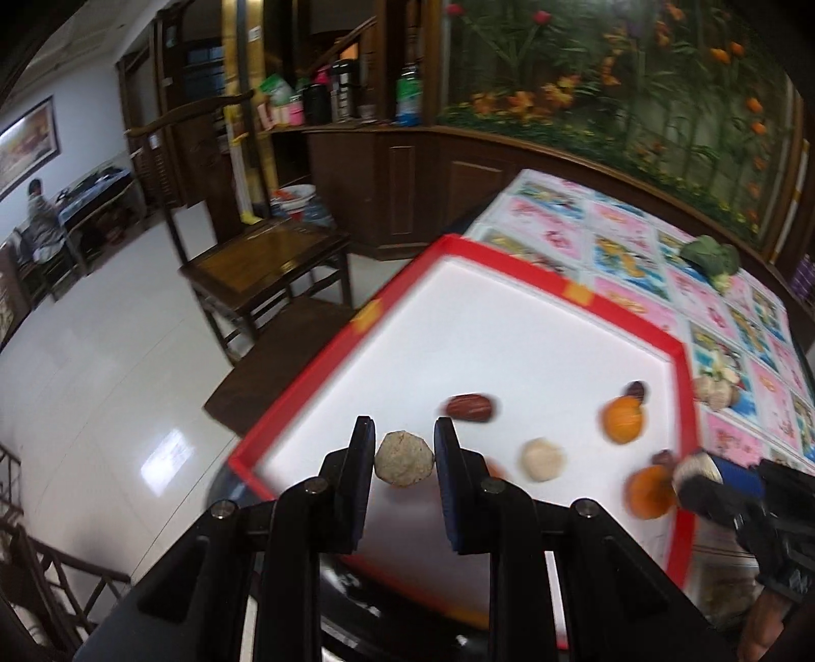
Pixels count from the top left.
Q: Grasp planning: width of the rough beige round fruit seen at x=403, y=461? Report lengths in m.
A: 0.022 metres
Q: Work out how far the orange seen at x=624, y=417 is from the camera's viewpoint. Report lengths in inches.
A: 6.3 inches
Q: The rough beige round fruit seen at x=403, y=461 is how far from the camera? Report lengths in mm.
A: 115 millimetres
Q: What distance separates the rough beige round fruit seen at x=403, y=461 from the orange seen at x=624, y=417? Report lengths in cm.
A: 14.8 centimetres
